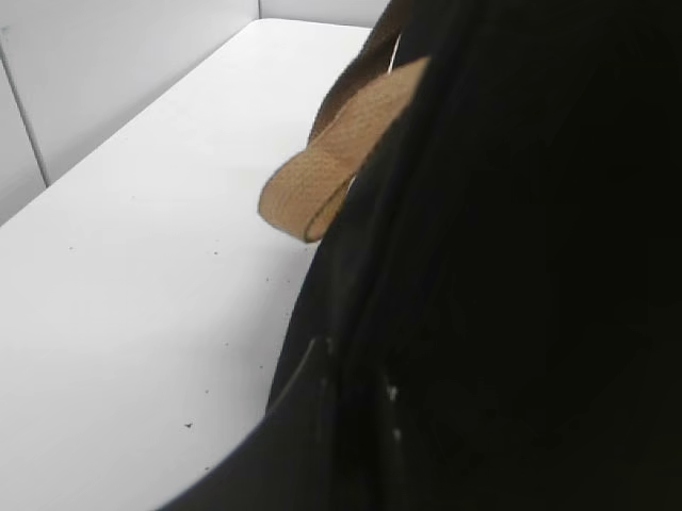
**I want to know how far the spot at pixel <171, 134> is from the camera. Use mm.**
408 mm

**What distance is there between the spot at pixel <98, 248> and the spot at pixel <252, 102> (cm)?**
21.2 cm

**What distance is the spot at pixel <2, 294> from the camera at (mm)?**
272 mm

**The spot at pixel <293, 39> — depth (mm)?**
590 mm

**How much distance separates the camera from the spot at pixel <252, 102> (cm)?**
46.2 cm

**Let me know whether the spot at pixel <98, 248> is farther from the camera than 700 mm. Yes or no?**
no

